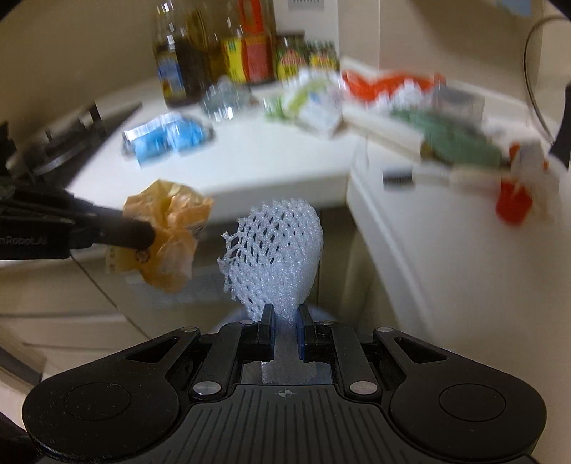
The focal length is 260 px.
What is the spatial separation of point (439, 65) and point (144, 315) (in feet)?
2.289

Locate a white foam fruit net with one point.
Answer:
(277, 250)

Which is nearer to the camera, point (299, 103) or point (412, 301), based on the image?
point (412, 301)

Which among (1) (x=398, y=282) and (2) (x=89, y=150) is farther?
(2) (x=89, y=150)

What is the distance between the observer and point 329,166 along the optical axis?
0.250 m

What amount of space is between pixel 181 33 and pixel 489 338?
0.599 m

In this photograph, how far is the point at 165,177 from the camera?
10.49 inches

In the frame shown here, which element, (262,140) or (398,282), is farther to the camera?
(262,140)

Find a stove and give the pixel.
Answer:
(61, 146)

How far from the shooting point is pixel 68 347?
51.1cm

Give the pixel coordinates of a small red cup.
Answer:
(514, 203)

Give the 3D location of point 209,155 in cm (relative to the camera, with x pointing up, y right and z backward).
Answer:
(10.4, -8.5, -29.1)

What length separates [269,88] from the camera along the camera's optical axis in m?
0.497

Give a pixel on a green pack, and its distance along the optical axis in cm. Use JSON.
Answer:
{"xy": [460, 139], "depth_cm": 20.6}

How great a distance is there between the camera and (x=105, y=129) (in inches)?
18.16

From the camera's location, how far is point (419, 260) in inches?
6.40

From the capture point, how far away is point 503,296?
5.28 inches

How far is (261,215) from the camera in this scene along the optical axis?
0.167 meters

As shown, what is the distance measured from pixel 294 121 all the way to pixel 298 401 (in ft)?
1.136

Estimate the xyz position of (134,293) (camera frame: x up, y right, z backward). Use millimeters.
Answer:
(-76, -234, -374)

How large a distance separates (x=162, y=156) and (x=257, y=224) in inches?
8.67
